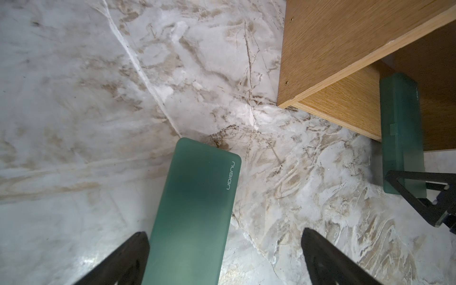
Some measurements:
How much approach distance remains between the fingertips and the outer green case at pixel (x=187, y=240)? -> approximately 2.4 cm
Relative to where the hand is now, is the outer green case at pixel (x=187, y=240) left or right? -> left
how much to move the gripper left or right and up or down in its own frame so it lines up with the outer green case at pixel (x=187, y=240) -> 3.2 cm to the left; 3.7 cm down
